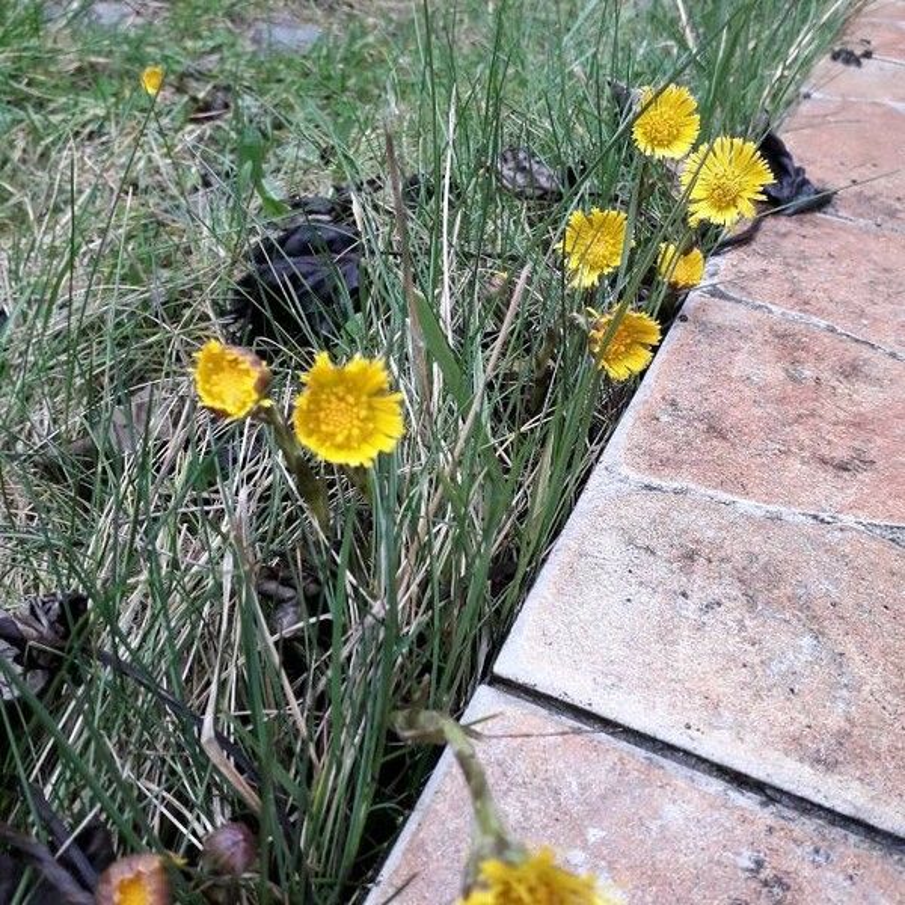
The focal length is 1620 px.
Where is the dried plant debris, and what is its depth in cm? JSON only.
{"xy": [789, 180], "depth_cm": 79.1}
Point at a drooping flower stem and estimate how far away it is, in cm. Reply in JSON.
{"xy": [474, 780], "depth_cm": 36.3}
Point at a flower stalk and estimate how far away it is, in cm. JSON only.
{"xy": [297, 465], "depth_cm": 47.5}
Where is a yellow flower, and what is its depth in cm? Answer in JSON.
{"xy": [533, 884], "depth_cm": 35.0}
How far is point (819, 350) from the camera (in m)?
0.668
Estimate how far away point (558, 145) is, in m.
0.718
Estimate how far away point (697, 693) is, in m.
0.498
